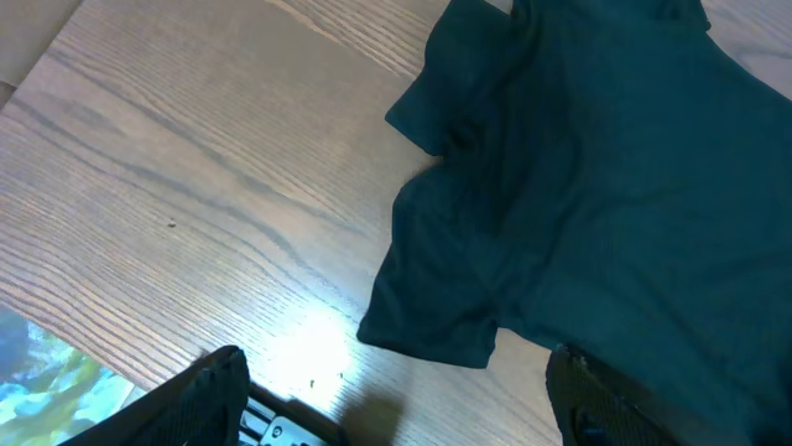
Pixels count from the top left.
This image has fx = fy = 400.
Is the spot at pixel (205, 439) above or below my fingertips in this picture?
below
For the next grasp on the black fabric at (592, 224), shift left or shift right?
right
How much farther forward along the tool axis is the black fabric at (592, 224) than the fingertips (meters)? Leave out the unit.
0.344
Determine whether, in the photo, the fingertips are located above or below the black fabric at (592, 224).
below
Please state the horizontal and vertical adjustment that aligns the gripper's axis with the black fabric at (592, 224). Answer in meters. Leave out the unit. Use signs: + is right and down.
(0.224, 0.133)
